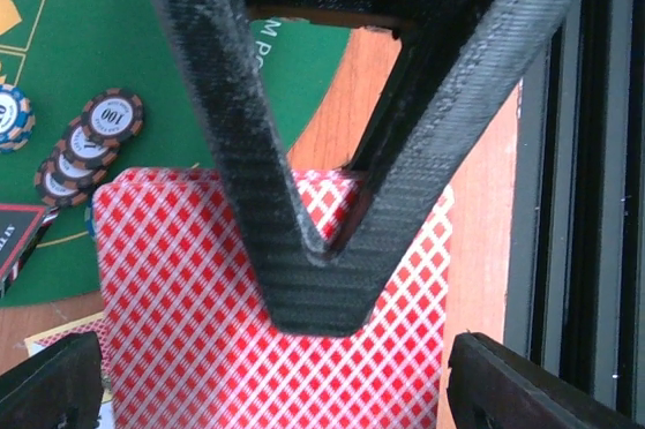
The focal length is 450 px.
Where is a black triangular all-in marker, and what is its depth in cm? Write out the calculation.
Location: (6, 232)
Endpoints: (5, 292), (9, 204)
Size in the image = √((9 - 5)² + (292 - 204)²) = 88 px
True size ≈ 5.5 cm
Depth = focal length × true size / size in the image = 450 × 5.5 / 88 = 28.1 cm
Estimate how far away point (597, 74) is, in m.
0.252
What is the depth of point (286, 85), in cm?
27.1
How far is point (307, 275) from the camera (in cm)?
7.5
